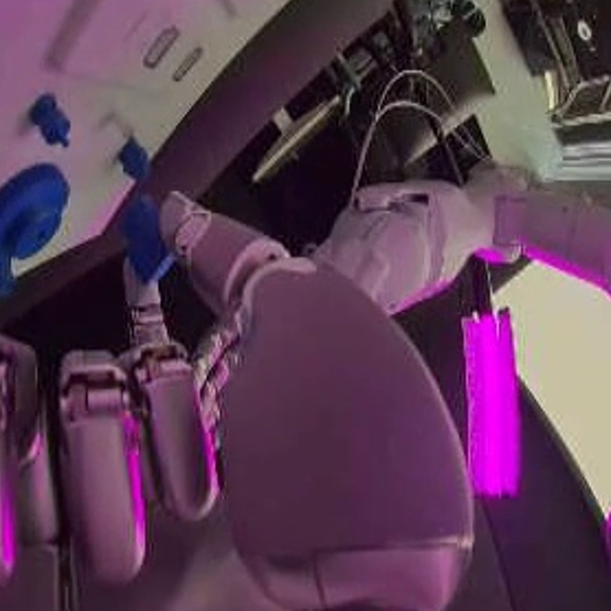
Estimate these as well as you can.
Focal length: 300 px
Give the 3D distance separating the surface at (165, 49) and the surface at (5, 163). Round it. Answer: 10 cm
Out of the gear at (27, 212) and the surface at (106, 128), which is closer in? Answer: That would be the gear at (27, 212).
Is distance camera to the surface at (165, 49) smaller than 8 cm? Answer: No.
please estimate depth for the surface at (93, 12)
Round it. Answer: 7 cm.
